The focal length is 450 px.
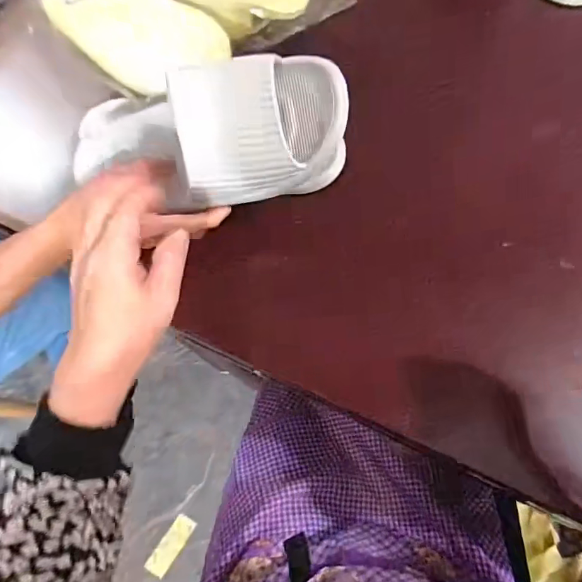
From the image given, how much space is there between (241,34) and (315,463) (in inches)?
21.39

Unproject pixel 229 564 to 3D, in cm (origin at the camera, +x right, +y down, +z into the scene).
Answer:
(-6.3, 30.9, 51.2)

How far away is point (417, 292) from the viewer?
62.6 centimetres

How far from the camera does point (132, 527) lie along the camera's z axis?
3.628 feet

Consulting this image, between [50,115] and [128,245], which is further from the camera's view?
[50,115]

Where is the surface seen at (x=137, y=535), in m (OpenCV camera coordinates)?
(-0.346, 0.579, 1.108)

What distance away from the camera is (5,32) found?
61.0 cm

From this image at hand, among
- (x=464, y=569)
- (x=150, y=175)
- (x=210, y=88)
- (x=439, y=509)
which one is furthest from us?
(x=439, y=509)

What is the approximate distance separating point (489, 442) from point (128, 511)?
35.76 inches

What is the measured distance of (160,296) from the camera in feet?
1.058

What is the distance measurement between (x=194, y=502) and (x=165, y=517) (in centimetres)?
7.1

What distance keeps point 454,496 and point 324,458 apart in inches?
7.31

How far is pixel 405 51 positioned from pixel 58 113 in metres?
0.455

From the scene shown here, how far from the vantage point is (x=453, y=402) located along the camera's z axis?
0.596 m

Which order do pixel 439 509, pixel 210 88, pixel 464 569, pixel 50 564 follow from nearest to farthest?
pixel 50 564, pixel 210 88, pixel 464 569, pixel 439 509

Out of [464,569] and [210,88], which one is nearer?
[210,88]

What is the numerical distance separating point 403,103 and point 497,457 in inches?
19.71

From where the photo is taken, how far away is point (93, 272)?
30.7 cm

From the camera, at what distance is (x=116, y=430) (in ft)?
1.203

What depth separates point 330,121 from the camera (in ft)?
1.289

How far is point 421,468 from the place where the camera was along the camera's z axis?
0.588 metres

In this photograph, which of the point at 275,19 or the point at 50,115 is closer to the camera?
the point at 275,19

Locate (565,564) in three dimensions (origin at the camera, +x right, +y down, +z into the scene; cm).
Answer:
(66.2, 65.5, 95.7)
